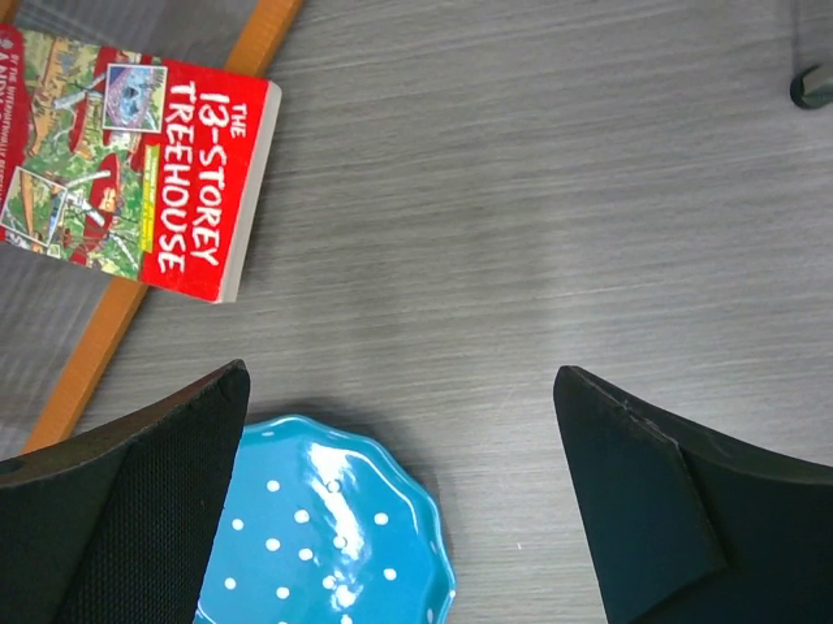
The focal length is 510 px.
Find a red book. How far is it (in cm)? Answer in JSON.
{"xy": [134, 152], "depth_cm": 29.5}
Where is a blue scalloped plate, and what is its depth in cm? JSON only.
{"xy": [328, 538], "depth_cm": 32.9}
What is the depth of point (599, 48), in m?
0.301
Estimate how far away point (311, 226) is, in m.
0.328
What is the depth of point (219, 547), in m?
0.339
